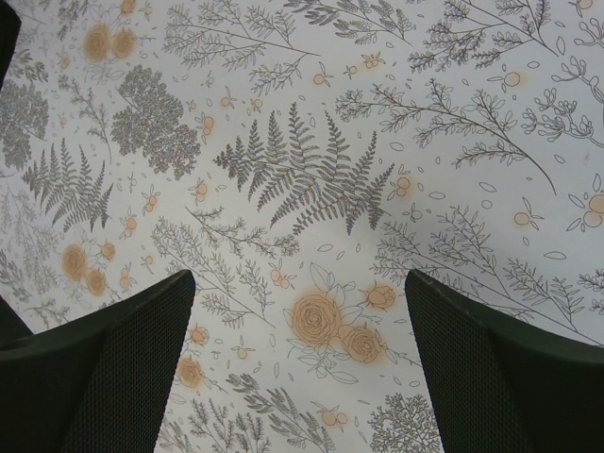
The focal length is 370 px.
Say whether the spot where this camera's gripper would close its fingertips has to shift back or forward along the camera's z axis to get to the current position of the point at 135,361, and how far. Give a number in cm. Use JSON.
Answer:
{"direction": "back", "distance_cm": 5.2}

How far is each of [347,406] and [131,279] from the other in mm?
241

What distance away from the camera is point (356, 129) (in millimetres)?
277

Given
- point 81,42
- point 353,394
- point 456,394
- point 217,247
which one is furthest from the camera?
point 81,42

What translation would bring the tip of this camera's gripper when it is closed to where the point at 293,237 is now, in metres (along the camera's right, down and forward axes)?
(-0.006, -0.014, 0.150)

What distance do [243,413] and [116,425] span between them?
0.846ft

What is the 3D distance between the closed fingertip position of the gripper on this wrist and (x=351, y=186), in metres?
0.145

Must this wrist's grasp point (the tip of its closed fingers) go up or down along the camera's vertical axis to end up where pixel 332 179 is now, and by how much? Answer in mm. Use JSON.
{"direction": "up", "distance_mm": 58}

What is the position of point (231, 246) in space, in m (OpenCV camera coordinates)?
(-0.061, 0.014, 0.323)

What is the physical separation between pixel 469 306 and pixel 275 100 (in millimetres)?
248

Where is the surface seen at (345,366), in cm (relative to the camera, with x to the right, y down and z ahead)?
(3.3, 10.4, 28.3)

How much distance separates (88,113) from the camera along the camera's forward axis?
395 mm

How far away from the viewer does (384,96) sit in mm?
269

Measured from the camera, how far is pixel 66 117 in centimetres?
41.0

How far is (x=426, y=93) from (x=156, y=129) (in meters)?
0.248

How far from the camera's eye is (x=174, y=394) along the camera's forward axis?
0.351 meters

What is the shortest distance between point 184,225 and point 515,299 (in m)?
0.273

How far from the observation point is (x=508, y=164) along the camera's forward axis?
23.7cm

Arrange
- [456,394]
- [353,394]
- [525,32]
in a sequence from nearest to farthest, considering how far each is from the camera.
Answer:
1. [456,394]
2. [525,32]
3. [353,394]

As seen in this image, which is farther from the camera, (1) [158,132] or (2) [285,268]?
(1) [158,132]

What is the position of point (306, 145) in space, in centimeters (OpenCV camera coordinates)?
(0.3, -6.7, 29.4)

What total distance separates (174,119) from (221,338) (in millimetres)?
207

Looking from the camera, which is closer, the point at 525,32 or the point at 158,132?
the point at 525,32

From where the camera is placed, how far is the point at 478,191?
0.244 m

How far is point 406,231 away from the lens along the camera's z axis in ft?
0.864

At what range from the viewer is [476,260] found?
24.5 centimetres

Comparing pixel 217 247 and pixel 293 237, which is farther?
pixel 217 247
